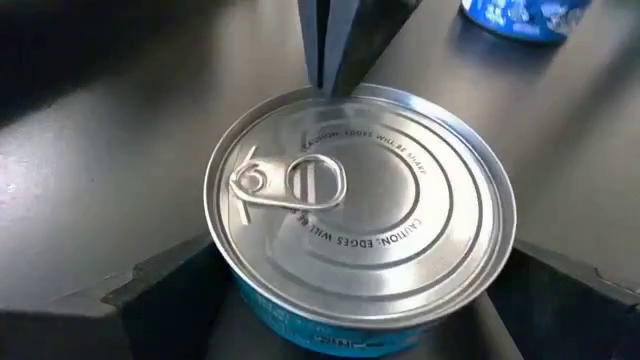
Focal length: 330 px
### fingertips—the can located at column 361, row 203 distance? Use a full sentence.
The distance separating the can located at column 361, row 203 from the fingertips is 1.2 in.

